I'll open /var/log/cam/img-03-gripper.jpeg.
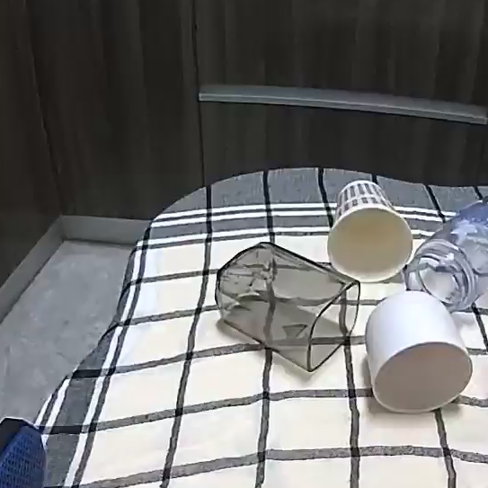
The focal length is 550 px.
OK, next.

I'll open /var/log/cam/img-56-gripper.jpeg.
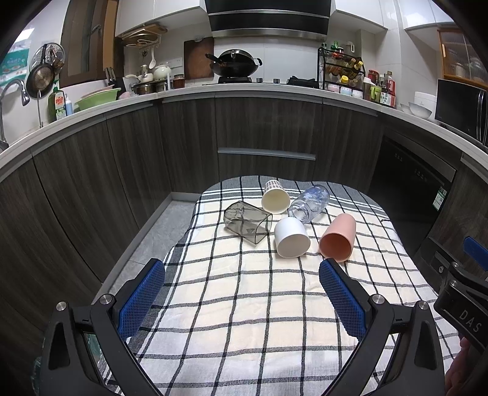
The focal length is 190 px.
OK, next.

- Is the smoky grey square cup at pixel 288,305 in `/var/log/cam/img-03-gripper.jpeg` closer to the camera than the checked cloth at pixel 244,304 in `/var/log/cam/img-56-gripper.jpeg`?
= No.
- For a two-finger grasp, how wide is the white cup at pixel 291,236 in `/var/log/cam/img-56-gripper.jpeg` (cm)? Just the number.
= 6.3
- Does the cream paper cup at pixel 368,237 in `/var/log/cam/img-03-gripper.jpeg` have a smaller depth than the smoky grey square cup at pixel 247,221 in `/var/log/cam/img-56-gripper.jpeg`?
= No.
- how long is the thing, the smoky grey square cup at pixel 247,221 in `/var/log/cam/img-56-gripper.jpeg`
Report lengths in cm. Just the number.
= 10.6
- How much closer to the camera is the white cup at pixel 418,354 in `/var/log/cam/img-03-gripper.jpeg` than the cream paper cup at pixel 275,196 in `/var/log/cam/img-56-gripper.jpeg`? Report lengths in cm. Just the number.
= 13.0
